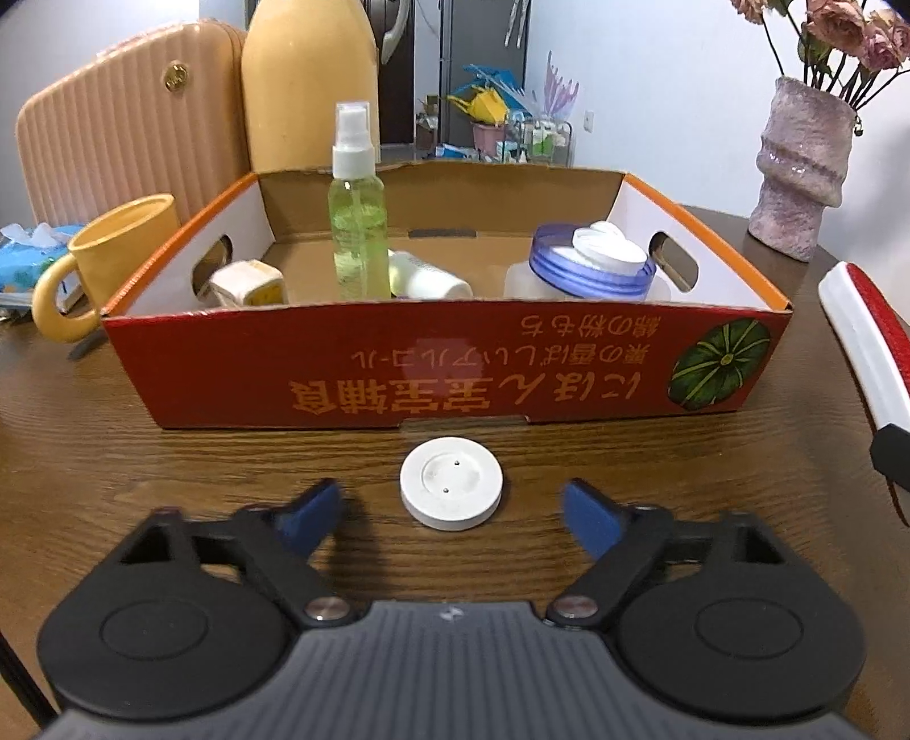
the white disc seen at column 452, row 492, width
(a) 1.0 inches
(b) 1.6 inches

(b)

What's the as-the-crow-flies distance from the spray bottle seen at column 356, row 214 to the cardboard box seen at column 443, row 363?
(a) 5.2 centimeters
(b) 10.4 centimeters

(b)

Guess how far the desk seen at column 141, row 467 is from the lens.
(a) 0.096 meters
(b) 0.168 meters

(b)

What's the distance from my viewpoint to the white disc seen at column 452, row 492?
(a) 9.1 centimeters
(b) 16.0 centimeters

(b)

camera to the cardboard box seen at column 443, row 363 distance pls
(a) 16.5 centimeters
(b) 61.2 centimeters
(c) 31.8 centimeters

(a)

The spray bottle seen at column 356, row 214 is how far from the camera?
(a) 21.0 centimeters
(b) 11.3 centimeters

(a)

